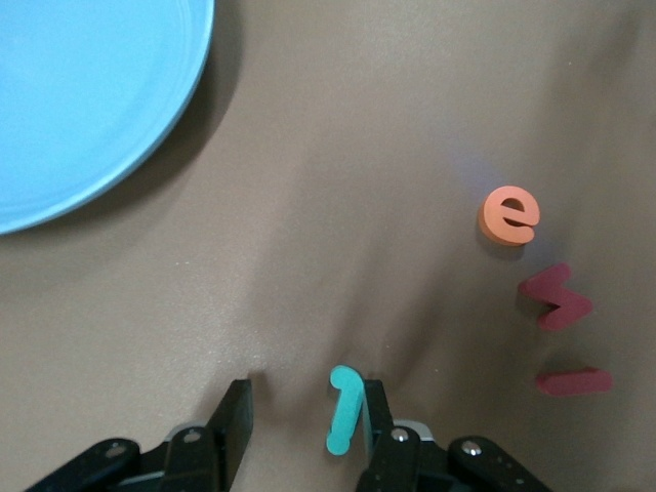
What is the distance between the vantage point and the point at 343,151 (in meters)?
0.187

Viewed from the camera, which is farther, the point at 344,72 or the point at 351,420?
the point at 344,72

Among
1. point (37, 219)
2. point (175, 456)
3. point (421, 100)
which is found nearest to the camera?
point (175, 456)

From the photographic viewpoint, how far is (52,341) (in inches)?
6.63

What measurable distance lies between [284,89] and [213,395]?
14.4 cm

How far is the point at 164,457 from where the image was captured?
0.370ft

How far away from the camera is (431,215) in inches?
7.19

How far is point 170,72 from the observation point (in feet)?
0.591

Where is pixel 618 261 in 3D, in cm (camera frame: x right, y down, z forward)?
(13.2, 0.5, 18.1)

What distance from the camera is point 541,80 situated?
196 mm

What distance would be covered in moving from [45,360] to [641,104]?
301 mm

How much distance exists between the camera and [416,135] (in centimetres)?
18.9

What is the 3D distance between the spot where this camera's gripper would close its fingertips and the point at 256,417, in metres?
0.022

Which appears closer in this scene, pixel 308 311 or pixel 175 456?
pixel 175 456

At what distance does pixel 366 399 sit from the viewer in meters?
0.142

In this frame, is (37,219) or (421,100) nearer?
(37,219)

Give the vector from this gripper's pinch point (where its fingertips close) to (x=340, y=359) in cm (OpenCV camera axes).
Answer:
(1.4, -1.6, 0.6)

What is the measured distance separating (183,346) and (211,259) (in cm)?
3.9

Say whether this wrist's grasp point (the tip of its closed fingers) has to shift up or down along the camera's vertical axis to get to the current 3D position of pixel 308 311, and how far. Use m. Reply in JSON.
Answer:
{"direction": "up", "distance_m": 0.036}

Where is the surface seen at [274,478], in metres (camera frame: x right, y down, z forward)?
(-0.023, 0.093, 0.161)

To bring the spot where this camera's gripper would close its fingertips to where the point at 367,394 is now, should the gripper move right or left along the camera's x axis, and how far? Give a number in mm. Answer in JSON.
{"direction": "right", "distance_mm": 24}

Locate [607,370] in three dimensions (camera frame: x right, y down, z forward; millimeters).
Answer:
(121, 53, 172)

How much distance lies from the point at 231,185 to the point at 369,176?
0.064 metres

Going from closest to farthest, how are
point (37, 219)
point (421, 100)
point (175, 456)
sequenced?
point (175, 456), point (37, 219), point (421, 100)

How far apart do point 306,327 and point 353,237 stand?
0.045 m

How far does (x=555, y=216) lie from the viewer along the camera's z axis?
18.4cm

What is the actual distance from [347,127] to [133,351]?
13.9 cm
